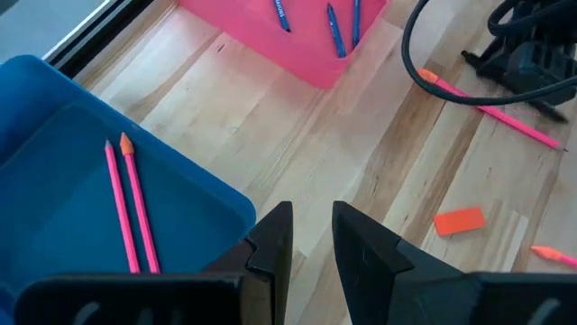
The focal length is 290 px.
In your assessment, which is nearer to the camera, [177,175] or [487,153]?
[177,175]

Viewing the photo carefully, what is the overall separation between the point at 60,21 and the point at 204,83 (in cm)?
18.6

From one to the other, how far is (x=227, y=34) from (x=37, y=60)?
0.612ft

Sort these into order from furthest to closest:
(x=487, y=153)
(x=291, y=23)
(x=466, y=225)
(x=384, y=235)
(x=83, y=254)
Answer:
(x=291, y=23) → (x=487, y=153) → (x=466, y=225) → (x=83, y=254) → (x=384, y=235)

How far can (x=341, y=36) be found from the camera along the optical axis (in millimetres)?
356

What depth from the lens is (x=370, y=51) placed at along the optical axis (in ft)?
1.160

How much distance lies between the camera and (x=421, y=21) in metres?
0.371

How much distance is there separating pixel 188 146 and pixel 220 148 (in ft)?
0.109

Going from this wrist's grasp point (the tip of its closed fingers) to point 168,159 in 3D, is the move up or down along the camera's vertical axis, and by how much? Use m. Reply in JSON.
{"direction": "up", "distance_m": 0.025}

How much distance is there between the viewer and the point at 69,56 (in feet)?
1.038

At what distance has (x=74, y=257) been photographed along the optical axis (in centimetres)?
26.8

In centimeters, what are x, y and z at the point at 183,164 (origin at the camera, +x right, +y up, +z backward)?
(-10.0, 0.1, -27.3)

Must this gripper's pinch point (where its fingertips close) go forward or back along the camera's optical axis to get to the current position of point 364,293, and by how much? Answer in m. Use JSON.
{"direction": "back", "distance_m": 0.036}

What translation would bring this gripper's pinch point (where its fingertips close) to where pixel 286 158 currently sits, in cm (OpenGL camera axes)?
(-1.5, 2.6, -20.0)

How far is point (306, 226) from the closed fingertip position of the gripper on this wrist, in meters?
0.186

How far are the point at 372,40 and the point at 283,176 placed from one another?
20.5cm

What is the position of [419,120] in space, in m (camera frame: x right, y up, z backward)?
(0.147, 0.051, -0.331)

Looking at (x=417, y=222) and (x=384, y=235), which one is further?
(x=417, y=222)

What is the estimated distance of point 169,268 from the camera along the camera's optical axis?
0.887 feet

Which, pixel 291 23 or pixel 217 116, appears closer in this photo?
pixel 217 116

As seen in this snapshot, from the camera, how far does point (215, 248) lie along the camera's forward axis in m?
0.278

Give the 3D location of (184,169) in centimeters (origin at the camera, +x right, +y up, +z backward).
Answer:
(-10.3, -0.4, -28.3)

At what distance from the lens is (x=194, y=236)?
0.279 m

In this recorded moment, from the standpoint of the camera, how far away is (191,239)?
0.914ft

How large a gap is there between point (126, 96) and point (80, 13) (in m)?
0.125

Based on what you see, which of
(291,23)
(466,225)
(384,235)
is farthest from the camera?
(291,23)

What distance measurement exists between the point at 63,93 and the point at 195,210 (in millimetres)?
182
